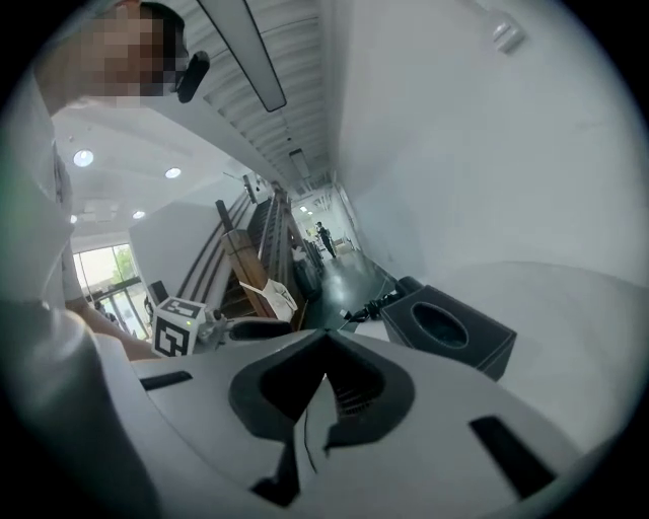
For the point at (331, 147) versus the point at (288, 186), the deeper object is the point at (288, 186).
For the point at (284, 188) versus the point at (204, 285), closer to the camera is the point at (204, 285).
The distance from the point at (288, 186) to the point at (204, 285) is 3.15 meters.
